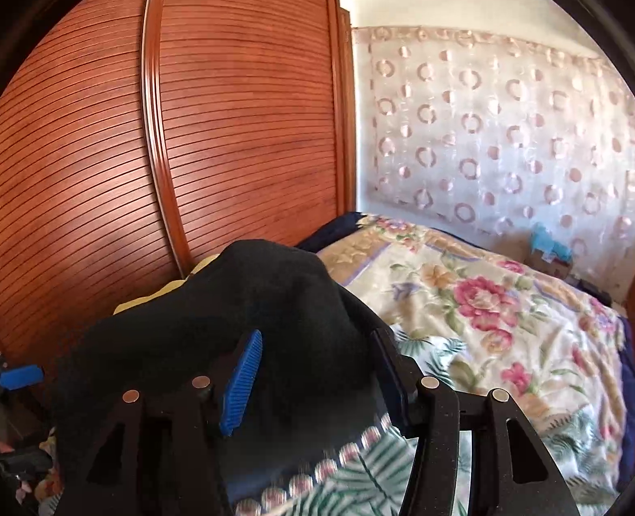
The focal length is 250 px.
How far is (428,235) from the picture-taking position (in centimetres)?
101.6

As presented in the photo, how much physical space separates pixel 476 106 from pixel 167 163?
1616 millimetres

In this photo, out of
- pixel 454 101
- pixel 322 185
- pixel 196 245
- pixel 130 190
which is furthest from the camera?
pixel 454 101

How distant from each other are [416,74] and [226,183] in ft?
4.866

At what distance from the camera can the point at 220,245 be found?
71.8 cm

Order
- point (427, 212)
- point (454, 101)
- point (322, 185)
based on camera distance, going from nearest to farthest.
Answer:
point (322, 185) < point (454, 101) < point (427, 212)

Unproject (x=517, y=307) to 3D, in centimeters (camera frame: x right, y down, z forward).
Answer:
(65.1, 14.8, 63.3)

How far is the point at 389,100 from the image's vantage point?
149.2cm

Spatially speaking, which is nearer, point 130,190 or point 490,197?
point 130,190

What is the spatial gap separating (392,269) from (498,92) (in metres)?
1.338

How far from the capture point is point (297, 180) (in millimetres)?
874

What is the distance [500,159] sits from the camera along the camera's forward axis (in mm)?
1173

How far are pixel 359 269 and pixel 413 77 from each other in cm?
143.0

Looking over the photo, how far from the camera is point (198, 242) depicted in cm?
66.1

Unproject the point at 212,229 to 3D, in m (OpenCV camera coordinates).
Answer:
(-0.298, -0.083, 0.684)

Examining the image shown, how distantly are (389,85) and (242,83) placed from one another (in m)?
1.313

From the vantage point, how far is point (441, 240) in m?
0.982

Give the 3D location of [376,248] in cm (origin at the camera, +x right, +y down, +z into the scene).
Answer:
(21.0, -3.4, 90.1)

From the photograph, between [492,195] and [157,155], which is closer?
[157,155]

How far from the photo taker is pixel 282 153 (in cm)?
78.5

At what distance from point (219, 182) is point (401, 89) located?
1459mm

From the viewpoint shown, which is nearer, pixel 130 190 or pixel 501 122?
pixel 130 190

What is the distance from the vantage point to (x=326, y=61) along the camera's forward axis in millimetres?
763
